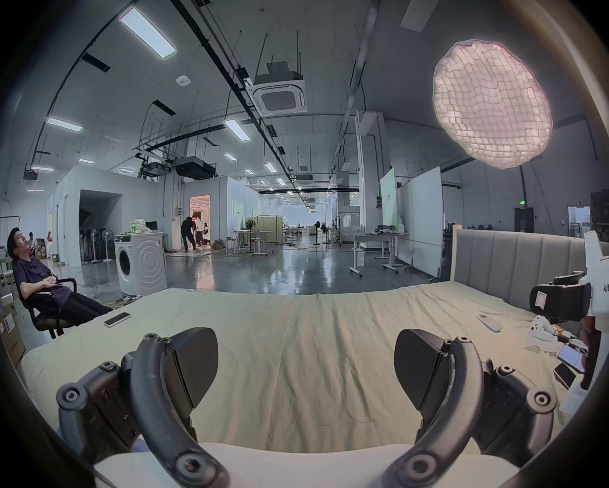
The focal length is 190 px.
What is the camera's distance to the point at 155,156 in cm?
471.2

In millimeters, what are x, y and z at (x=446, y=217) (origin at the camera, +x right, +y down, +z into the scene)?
(6734, -1230, 7066)

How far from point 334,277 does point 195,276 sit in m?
2.68

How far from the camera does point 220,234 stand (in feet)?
22.17

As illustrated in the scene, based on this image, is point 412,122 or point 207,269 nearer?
point 207,269

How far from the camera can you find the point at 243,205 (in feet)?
24.75

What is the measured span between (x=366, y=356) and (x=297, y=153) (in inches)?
332.91

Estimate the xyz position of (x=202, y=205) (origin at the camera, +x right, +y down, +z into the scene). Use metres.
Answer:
(-4.269, -1.598, 6.908)

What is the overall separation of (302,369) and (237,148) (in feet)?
26.47

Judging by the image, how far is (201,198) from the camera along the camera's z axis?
269.88 inches

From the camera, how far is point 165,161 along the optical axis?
5.51 m

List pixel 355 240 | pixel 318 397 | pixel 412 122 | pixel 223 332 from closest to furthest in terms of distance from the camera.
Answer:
pixel 318 397 → pixel 223 332 → pixel 355 240 → pixel 412 122

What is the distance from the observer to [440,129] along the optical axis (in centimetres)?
520.2

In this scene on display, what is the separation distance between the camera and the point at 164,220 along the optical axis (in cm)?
597.5

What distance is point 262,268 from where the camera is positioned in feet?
13.21

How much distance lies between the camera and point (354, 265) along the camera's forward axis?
135.69 inches

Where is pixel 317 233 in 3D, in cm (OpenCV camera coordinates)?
(48.6, -41.2, 708.6)

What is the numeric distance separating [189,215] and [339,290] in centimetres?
698.5

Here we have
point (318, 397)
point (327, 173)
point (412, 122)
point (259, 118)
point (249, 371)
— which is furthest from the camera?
point (327, 173)

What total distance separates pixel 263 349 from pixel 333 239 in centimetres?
676.5

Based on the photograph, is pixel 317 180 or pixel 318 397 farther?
pixel 317 180

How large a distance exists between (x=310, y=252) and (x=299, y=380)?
18.243 ft

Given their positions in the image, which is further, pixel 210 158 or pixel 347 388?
pixel 210 158
